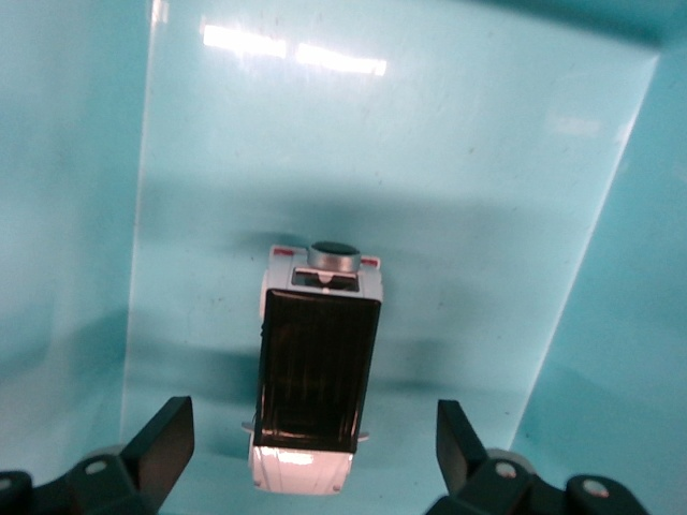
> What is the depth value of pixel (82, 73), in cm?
13.5cm
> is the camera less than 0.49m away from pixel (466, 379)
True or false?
true
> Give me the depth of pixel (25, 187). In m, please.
0.119m
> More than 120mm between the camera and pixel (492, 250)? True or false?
true
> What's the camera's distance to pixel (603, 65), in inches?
7.2in
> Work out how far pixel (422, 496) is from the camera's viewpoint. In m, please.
0.247m
